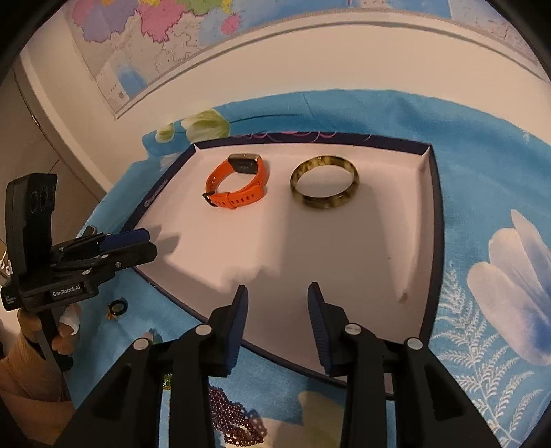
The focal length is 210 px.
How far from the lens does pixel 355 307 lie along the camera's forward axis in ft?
0.39

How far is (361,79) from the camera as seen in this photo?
191 mm

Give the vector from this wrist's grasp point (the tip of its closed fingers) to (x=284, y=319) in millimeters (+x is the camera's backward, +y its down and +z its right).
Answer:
(0, 16, 4)

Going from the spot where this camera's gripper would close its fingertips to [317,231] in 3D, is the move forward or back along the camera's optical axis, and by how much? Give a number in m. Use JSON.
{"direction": "forward", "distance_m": 0.029}

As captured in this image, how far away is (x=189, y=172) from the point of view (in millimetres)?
275

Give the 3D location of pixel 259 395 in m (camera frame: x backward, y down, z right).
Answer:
(-0.105, 0.097, -0.010)

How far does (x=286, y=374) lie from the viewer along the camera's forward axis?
10.9 cm

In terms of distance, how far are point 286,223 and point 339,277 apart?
0.208 feet

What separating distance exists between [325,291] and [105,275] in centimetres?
16.7

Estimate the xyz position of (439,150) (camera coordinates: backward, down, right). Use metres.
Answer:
(-0.167, -0.097, 0.179)

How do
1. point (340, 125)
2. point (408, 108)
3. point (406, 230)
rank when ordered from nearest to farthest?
point (406, 230) < point (408, 108) < point (340, 125)

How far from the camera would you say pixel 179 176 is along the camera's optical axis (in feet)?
0.87

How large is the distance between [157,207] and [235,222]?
129 mm

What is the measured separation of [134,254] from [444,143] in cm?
34.7

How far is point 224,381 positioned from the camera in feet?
0.38

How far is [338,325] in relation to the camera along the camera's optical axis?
0.08 metres

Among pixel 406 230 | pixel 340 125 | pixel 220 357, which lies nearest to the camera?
pixel 220 357

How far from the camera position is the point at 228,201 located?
190 mm

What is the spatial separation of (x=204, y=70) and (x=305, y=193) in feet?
0.94

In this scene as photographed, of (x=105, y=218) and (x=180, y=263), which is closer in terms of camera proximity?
(x=180, y=263)

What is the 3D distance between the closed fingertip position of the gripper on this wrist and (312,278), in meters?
0.03

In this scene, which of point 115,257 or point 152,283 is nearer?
point 115,257

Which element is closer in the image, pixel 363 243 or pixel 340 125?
pixel 363 243

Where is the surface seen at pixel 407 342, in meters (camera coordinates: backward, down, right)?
(-0.065, 0.041, 0.052)

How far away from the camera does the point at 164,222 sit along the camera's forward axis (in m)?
0.23

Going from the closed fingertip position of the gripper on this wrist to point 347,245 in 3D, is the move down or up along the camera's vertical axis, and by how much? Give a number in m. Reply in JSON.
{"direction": "up", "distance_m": 0.032}

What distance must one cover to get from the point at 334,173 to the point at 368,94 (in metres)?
0.13
